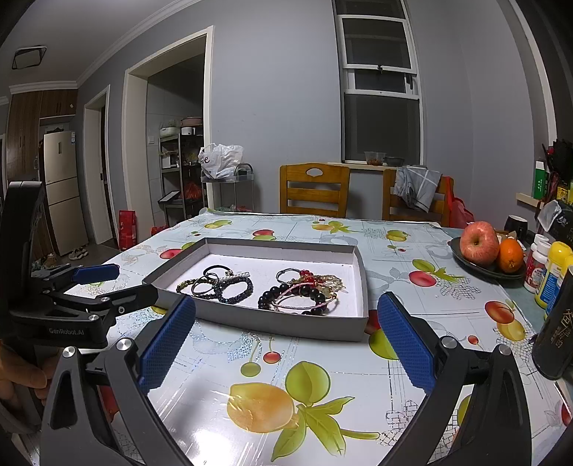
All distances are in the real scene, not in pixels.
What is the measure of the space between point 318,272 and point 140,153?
251.8 centimetres

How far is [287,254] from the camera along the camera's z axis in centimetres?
41.0

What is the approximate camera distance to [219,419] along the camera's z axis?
13.3 cm

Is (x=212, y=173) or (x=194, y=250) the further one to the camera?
(x=212, y=173)

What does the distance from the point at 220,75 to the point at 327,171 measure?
3.488ft

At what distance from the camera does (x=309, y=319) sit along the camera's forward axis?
0.218 m

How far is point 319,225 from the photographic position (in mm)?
622

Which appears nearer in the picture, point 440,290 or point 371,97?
point 440,290

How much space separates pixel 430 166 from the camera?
1.168m

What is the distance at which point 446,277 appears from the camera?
1.077 feet

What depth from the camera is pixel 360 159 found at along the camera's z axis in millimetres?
1361

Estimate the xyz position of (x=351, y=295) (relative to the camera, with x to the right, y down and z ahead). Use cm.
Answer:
(9.1, 8.8, 30.4)

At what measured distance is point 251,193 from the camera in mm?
1538

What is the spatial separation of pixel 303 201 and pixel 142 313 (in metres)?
1.211

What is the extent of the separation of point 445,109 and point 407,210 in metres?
0.735

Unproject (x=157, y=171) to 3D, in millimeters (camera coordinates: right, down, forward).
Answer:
(-1530, -731, 2330)

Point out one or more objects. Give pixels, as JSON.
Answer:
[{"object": "dark plate", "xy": [487, 270]}, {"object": "dark can", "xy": [560, 324]}]

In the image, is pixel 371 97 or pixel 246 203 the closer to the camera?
pixel 371 97
